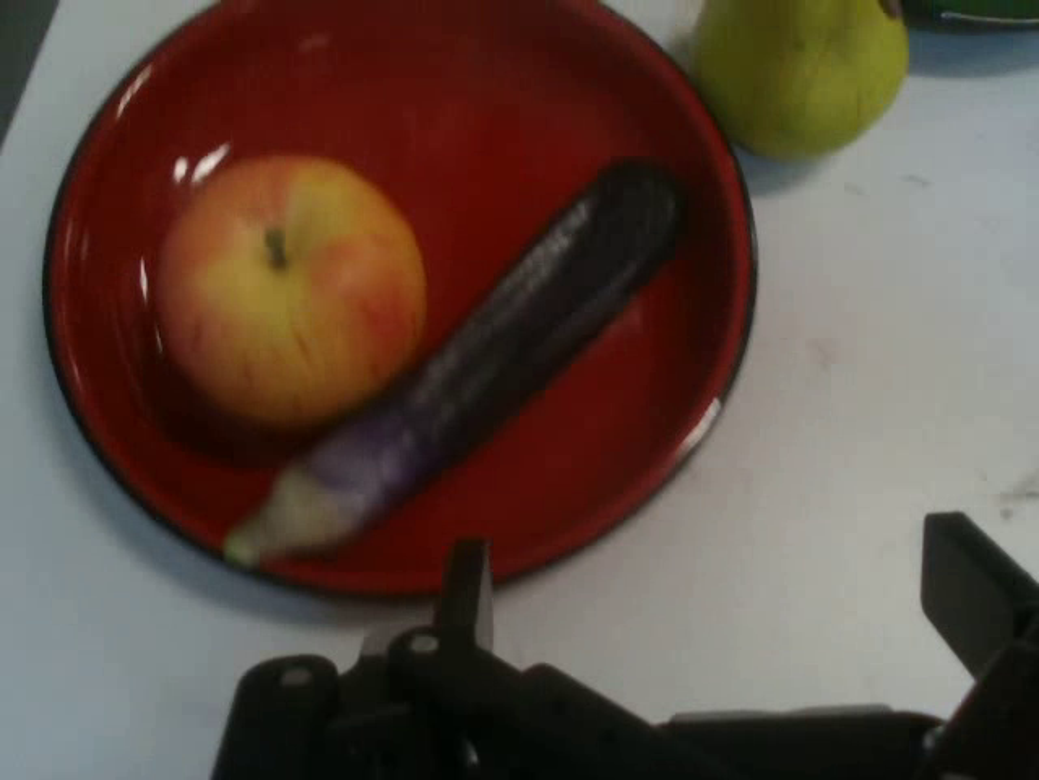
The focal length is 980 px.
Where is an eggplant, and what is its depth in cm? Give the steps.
Location: (479, 366)
Edges: (274, 560), (677, 182)
Size in the image = √((677 - 274)² + (560 - 182)²) = 553 px
Actual size ≈ 19.0 cm
Depth = focal length · actual size / size in the image = 980 · 19.0 / 553 = 33.7 cm
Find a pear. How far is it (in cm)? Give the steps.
Location: (801, 69)
Edges: (694, 82), (903, 82)
Size in the image = 903 - 694 = 209 px
Actual size ≈ 7.4 cm
Depth = focal length · actual size / size in the image = 980 · 7.4 / 209 = 34.7 cm
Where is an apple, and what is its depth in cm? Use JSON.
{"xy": [293, 312], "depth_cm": 28.6}
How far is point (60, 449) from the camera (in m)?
0.34
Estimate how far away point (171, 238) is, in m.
0.30
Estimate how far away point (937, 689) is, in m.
0.33
